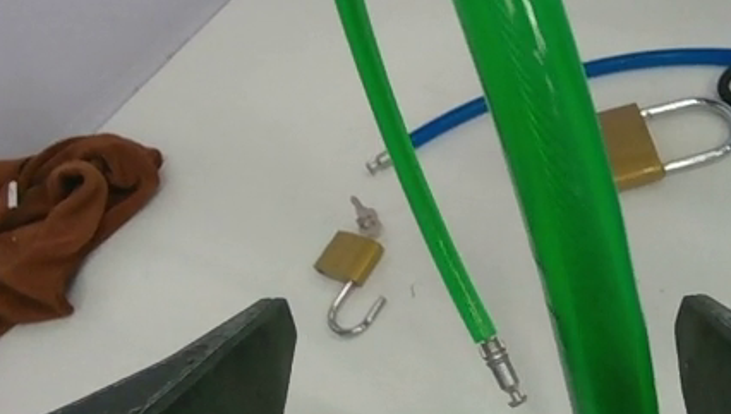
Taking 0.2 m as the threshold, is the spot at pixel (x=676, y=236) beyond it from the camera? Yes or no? Yes.
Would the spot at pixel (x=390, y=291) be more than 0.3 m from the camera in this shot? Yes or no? Yes.
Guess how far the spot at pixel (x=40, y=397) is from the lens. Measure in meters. 0.528 m.
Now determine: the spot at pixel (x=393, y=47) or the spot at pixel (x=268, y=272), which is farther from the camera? The spot at pixel (x=393, y=47).
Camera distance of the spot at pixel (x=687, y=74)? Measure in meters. 0.498 m.
